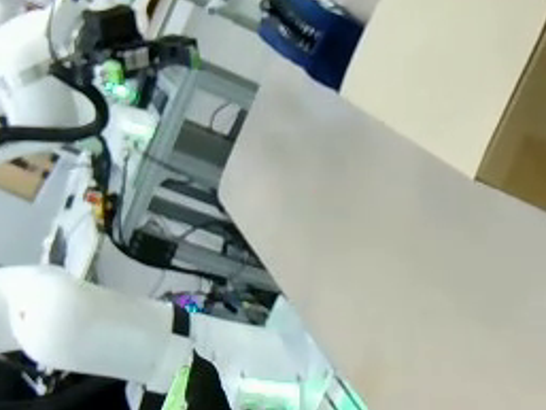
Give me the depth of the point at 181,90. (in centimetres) 233.5
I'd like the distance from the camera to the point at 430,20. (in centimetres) 54.2
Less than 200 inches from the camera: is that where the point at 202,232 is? yes
